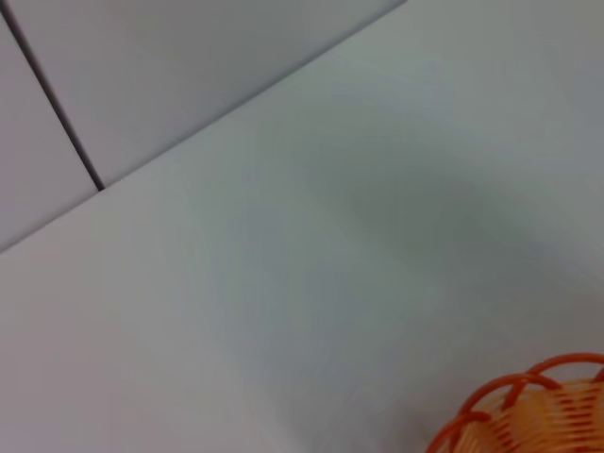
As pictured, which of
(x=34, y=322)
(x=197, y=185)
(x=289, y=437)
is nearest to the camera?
(x=289, y=437)

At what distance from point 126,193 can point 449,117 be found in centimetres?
18.3

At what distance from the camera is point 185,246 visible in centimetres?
28.8

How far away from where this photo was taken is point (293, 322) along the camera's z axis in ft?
0.858

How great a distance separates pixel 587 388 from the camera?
208mm

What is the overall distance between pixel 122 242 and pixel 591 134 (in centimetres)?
25.4

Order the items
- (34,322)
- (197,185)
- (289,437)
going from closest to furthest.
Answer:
(289,437) → (34,322) → (197,185)

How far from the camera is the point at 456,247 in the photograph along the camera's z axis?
278mm

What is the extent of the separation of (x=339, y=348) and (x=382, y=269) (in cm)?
4.5

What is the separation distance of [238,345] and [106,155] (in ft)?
0.408

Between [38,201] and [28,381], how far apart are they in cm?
8.9

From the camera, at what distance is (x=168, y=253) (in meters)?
0.286

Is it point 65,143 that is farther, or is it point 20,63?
point 65,143

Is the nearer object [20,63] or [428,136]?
[20,63]

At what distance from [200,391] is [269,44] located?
0.627ft

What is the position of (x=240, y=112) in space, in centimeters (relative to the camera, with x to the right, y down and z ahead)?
(-3.2, -6.8, 33.7)

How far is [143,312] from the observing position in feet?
0.883

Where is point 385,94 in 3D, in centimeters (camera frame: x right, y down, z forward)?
(5.3, -7.9, 33.8)

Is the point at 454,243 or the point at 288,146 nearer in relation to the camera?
the point at 454,243

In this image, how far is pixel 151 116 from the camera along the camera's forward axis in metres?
0.303

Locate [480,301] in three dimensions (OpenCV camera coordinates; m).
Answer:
(0.084, 0.033, 0.262)

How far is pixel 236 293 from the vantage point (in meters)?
0.272

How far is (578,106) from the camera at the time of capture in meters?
0.324
